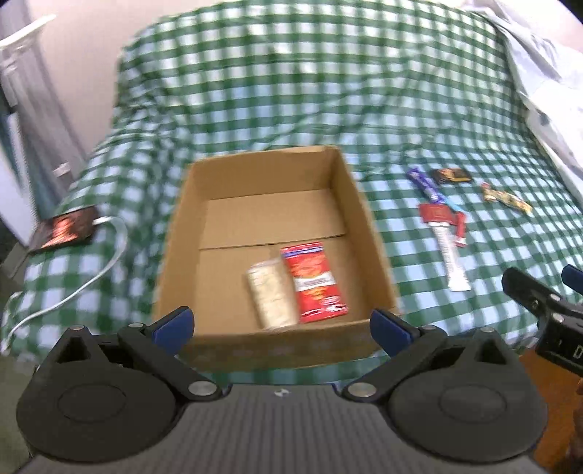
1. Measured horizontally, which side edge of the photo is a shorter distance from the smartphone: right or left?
left
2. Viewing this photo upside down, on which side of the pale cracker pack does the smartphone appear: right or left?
right
